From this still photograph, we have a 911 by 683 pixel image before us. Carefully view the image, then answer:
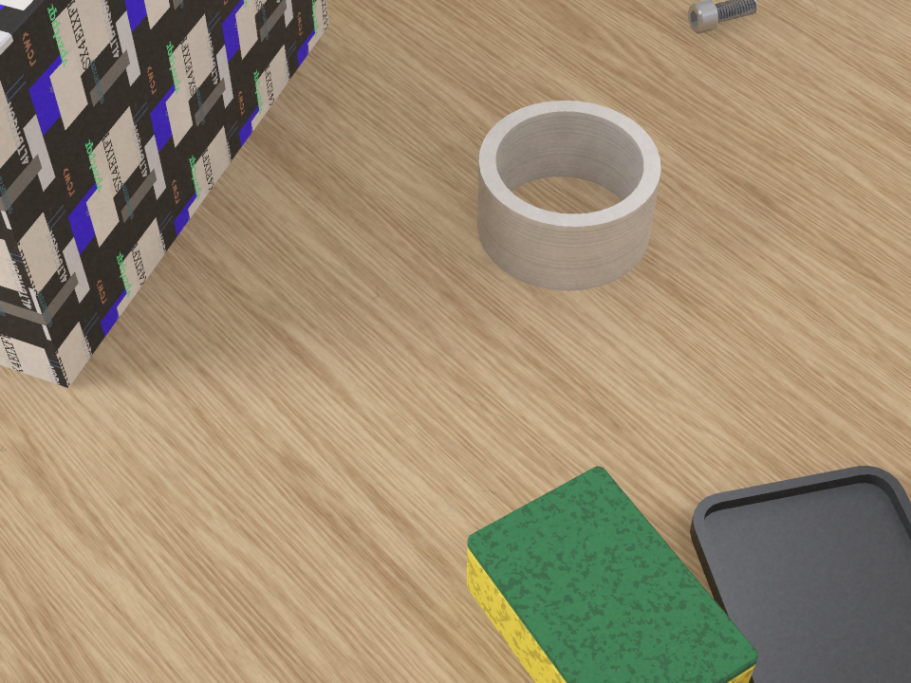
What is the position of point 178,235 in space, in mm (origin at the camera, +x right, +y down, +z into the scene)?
(-148, -57, 737)

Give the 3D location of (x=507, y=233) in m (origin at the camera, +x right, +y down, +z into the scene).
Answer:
(0.026, -0.055, 0.698)

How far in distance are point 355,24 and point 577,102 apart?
0.611 ft

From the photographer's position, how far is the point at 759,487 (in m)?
0.62

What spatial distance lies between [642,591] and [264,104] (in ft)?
1.25

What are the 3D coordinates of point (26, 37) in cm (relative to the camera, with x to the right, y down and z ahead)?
(-17.3, -12.2, 55.4)

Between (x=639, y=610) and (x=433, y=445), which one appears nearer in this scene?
(x=639, y=610)

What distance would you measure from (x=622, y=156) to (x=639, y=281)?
0.07 meters

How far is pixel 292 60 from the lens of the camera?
2.663ft

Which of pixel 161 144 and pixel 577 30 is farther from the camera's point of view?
pixel 577 30

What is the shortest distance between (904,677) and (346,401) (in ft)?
0.92

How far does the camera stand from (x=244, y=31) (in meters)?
0.74

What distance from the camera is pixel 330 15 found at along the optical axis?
85.6 centimetres

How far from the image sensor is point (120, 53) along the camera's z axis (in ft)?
2.06

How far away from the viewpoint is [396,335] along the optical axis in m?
0.69

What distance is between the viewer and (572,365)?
26.84 inches

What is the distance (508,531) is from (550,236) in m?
0.17

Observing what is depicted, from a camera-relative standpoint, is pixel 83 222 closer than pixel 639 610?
No

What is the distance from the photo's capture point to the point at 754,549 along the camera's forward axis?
0.61 m

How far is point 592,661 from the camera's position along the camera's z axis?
1.763ft

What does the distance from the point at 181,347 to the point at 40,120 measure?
149 millimetres

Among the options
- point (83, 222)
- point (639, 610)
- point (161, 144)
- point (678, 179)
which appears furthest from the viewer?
point (678, 179)

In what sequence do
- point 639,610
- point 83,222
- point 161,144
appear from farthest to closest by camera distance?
point 161,144 → point 83,222 → point 639,610
